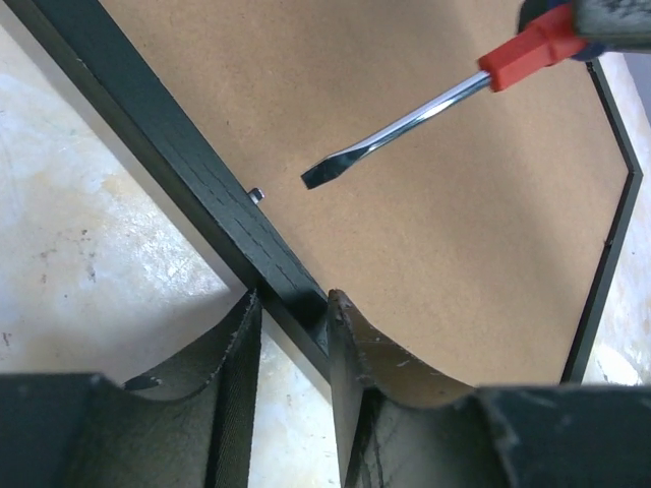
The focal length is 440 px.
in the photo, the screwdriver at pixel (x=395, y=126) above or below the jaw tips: Above.
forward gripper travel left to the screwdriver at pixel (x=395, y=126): 0.024 m.
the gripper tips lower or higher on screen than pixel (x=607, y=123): Lower.
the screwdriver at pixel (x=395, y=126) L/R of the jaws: Right.
